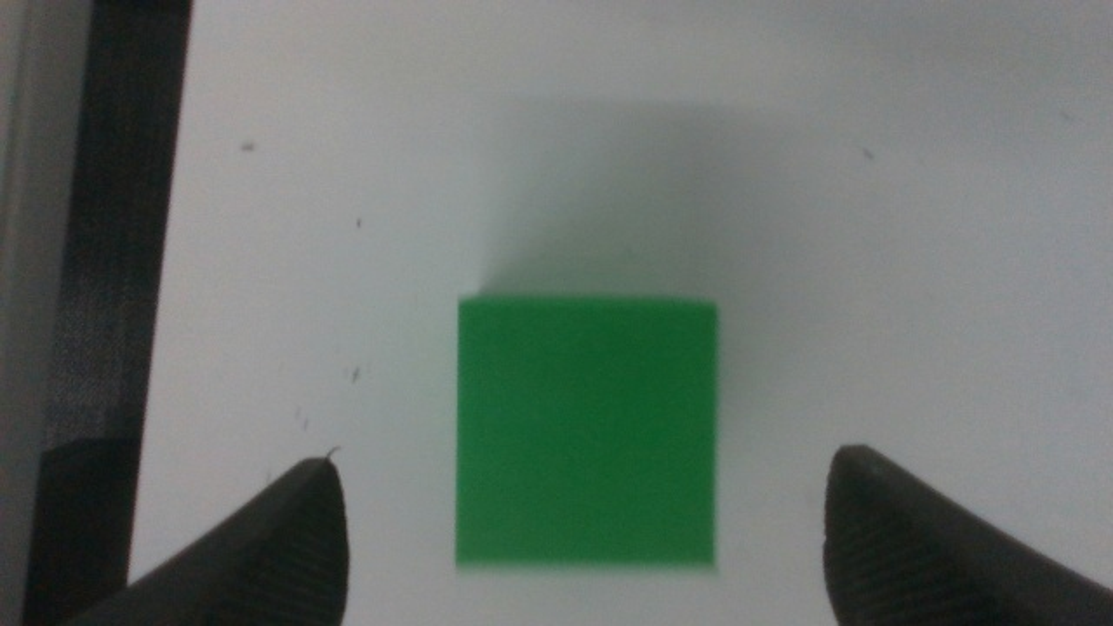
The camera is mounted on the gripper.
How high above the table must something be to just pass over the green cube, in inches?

2.0 in

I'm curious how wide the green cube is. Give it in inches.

2.0 in

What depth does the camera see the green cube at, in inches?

5.9 in

